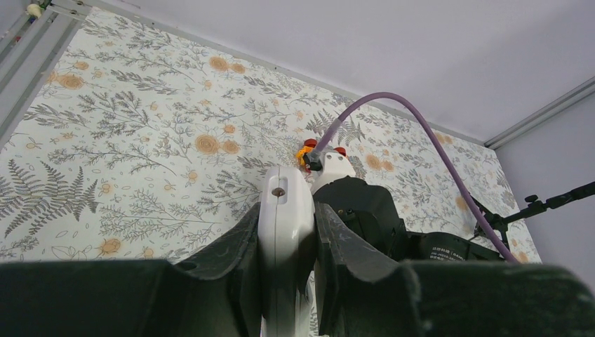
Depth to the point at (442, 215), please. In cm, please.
68.1
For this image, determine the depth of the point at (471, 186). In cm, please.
78.9
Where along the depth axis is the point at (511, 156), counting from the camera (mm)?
916
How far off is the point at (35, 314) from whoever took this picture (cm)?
3.0
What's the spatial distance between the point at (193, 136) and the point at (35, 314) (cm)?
50.2
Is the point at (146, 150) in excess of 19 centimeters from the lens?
yes
